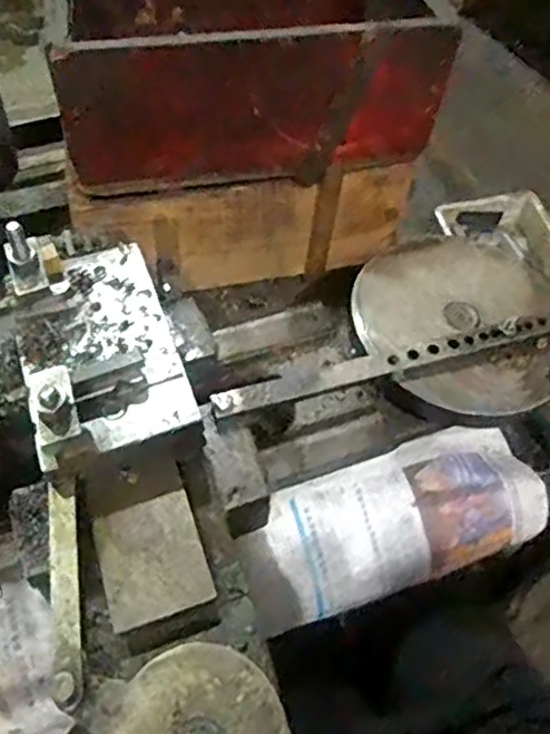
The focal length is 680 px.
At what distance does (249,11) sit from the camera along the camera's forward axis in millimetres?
729

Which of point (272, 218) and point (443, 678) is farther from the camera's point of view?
point (272, 218)

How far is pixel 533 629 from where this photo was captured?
1.27 meters

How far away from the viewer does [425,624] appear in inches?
25.64

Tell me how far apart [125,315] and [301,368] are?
0.18m

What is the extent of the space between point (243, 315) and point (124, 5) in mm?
369

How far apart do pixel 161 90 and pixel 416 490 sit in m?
0.42

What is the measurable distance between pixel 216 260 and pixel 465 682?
1.503 ft

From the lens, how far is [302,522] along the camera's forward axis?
0.62 meters

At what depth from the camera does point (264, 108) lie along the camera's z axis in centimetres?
58.2

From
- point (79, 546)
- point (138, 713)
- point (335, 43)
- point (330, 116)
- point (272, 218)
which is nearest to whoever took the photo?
point (138, 713)

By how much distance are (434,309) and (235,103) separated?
0.26 meters

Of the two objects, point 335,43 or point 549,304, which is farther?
point 549,304

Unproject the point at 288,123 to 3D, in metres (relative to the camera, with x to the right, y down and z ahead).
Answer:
(0.013, -0.222, 0.599)

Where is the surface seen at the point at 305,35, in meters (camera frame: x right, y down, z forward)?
(0.026, -0.270, 0.526)

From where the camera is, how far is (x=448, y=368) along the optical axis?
58.1 centimetres

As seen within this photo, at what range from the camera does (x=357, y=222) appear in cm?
74.4

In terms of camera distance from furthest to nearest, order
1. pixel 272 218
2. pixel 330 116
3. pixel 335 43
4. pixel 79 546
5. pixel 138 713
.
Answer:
pixel 272 218
pixel 330 116
pixel 335 43
pixel 79 546
pixel 138 713

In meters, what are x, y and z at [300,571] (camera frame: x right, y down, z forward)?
(0.020, 0.173, 0.613)

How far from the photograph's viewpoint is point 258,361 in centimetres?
62.5

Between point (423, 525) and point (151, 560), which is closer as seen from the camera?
point (151, 560)

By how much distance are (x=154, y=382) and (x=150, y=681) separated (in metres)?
0.19

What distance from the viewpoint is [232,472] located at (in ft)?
1.73
